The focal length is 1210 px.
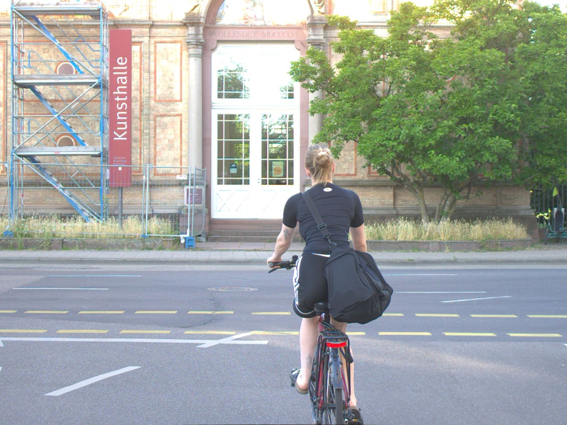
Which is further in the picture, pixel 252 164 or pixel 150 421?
pixel 252 164

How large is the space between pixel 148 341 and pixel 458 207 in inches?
844

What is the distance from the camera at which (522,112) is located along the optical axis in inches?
1217

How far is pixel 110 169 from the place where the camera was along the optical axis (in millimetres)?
36135

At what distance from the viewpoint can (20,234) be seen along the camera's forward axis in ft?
104

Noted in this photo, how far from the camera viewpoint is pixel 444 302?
1731cm

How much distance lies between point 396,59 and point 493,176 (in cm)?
449

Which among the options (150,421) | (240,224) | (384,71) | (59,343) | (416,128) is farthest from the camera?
(240,224)

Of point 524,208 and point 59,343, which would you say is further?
point 524,208

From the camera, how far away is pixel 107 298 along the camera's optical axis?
57.3 ft

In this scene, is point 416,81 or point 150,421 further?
point 416,81

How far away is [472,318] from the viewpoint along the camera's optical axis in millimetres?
15078

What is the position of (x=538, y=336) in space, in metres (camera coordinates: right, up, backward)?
(2.79, -1.35, -13.33)

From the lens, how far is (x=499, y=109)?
3606cm

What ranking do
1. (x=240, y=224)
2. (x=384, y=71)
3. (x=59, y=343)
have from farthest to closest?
(x=240, y=224), (x=384, y=71), (x=59, y=343)

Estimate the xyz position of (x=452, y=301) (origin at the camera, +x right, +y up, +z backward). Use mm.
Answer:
(2385, -1253, -17130)

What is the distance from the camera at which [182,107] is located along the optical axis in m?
36.1

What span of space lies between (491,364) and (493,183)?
2529 cm

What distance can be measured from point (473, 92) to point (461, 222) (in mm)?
5657

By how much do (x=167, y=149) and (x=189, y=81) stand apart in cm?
211

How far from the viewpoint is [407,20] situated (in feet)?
106

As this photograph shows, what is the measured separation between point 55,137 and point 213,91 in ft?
16.0

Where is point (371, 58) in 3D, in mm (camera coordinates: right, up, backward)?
(2327, 4059, -32166)
